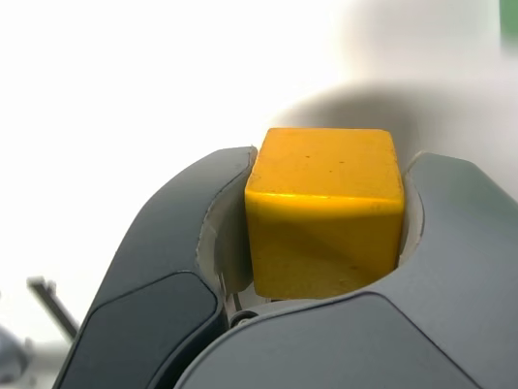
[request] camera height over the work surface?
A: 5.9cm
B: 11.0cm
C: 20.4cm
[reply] C: 20.4cm
